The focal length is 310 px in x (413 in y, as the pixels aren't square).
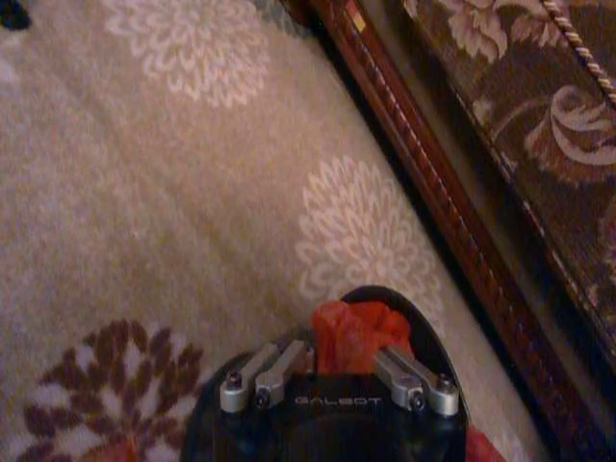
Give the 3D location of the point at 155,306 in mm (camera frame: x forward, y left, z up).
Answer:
(420, 211, -72)

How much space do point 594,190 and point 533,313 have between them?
11.17 inches

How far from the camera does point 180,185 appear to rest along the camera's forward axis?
494mm

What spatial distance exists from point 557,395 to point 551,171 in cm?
45.8

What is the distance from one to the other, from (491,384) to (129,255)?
862 mm

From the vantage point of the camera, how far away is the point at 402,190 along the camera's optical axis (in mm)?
857

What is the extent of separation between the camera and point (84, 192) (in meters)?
0.41

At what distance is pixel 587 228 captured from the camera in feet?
1.72

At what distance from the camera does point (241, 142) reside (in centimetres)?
59.0

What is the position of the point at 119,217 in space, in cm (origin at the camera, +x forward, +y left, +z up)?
(42.8, 26.4, 1.9)

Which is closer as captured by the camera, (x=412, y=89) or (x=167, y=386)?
(x=167, y=386)

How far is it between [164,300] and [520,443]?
0.90 m

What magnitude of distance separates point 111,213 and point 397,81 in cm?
59.0

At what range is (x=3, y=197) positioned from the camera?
1.186 ft

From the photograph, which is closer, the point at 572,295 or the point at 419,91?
the point at 572,295

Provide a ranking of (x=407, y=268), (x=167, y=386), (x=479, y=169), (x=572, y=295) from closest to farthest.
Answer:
1. (x=167, y=386)
2. (x=572, y=295)
3. (x=479, y=169)
4. (x=407, y=268)

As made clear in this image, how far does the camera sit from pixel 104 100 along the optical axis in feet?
1.52

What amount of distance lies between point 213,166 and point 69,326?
0.27m

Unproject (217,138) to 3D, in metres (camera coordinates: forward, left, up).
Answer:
(0.561, 0.171, 0.131)

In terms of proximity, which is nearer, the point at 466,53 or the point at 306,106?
the point at 466,53

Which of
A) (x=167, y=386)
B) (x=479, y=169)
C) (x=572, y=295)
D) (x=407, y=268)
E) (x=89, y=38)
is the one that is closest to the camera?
(x=167, y=386)

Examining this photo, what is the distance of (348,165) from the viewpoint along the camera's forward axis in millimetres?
755

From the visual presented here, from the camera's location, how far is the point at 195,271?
467mm
